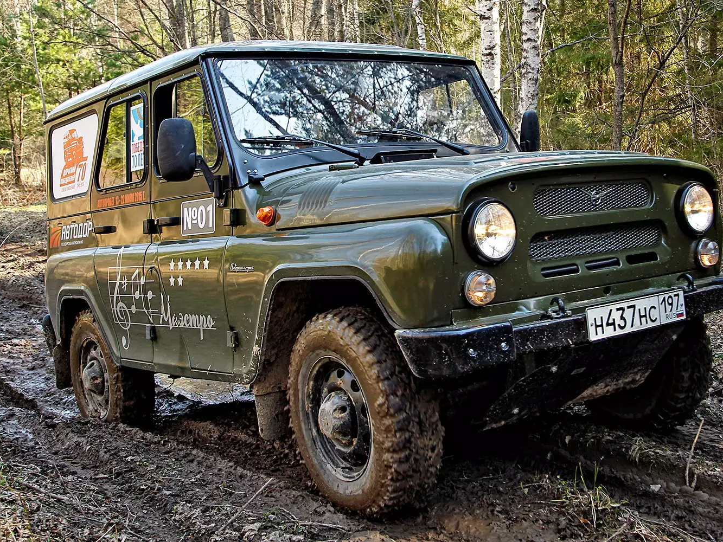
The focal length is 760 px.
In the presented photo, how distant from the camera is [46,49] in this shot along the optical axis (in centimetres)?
2805

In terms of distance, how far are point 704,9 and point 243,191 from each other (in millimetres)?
8893

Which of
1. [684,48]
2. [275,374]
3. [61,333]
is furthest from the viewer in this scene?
[684,48]

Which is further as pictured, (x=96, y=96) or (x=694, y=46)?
(x=694, y=46)

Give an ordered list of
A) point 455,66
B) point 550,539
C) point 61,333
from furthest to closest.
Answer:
point 61,333
point 455,66
point 550,539

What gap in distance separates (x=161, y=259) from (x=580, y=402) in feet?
7.76

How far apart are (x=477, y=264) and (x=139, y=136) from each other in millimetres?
2601

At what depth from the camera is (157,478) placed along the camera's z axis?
3.90 m

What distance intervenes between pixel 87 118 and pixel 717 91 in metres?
9.62

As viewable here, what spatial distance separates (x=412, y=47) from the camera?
17394 mm

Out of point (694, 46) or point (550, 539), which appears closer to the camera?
point (550, 539)

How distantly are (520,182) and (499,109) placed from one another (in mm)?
1924

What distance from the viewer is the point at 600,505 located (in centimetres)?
302

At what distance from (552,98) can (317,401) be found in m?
11.3

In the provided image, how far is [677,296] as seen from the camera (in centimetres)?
314

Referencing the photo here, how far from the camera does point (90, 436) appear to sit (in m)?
4.72

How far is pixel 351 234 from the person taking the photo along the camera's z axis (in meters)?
3.04

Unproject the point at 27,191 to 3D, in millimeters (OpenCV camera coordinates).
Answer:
(-12827, -3079, 29685)

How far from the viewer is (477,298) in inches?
110

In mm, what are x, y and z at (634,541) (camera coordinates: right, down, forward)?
(999, 990, 2752)

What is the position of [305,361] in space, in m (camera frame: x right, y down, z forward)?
(-0.25, 0.40, 3.37)

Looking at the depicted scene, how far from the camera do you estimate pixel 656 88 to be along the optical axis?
13.1 metres

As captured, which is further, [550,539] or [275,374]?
[275,374]
